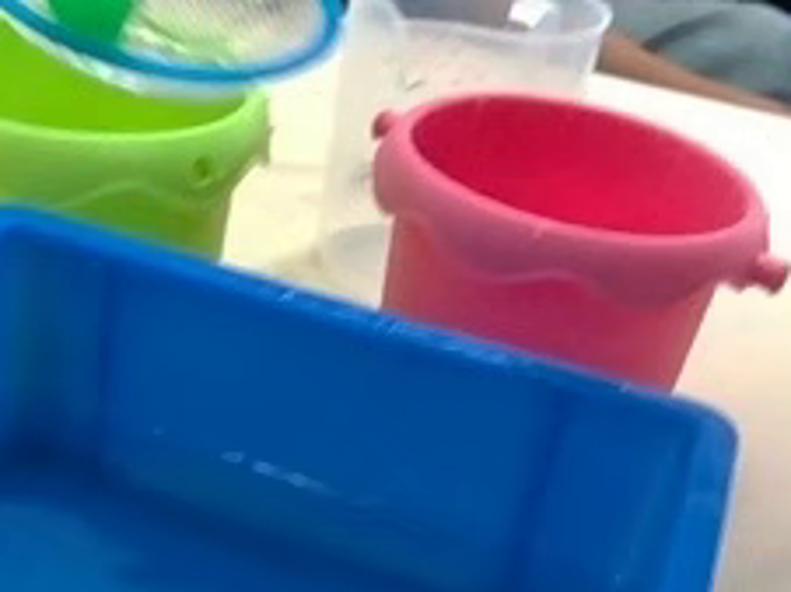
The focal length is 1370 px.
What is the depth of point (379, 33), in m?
0.498
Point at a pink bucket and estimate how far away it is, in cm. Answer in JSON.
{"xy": [575, 232], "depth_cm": 36.9}
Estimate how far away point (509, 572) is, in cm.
34.4
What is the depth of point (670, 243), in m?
0.372
